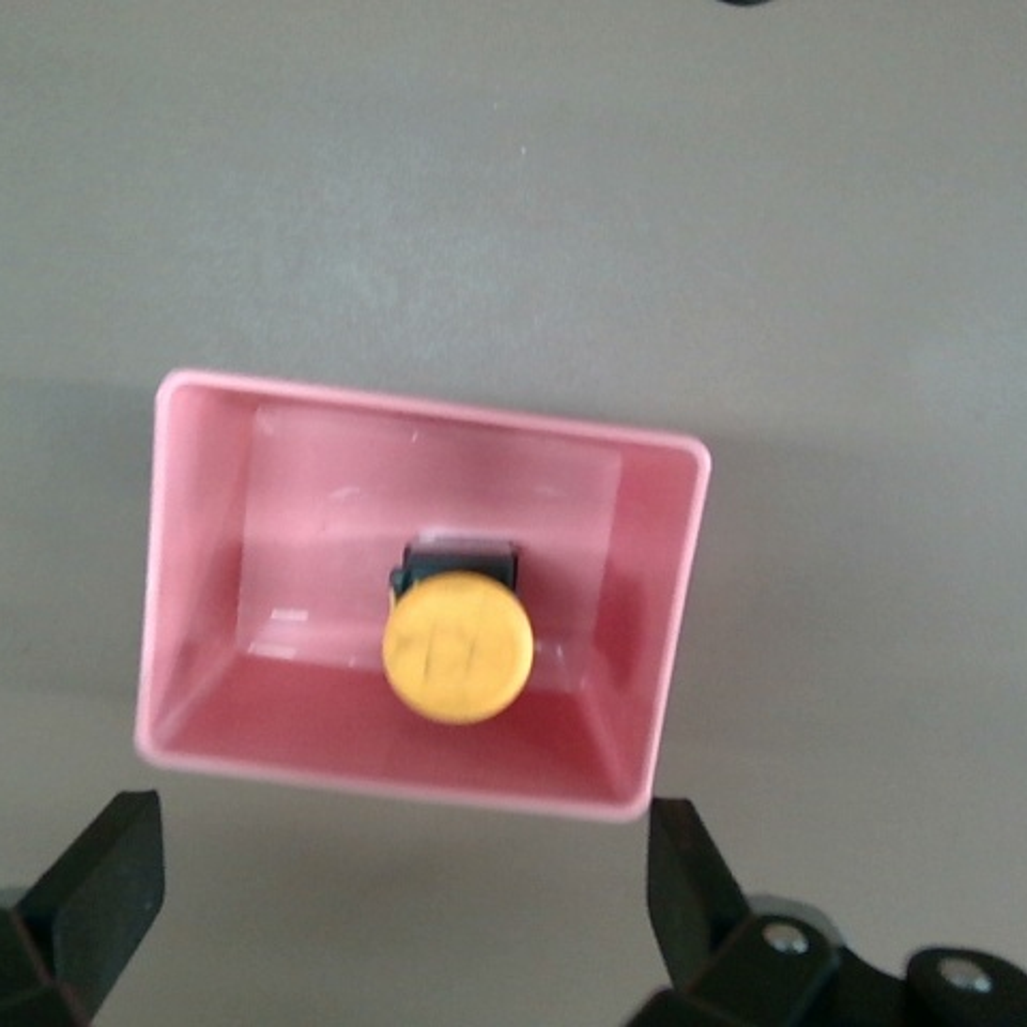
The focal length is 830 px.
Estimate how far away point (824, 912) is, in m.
0.318
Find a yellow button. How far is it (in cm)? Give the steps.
Position in the image: (458, 636)
Edges: (457, 572), (457, 722)
Span in pixels = 722 - 572 = 150 px
Actual span ≈ 3.9 cm
Depth = focal length × actual span / span in pixels = 830 × 3.9 / 150 = 21.6 cm
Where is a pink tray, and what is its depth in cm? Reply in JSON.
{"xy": [294, 491], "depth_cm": 28.4}
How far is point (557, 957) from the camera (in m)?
0.319
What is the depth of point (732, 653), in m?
0.299
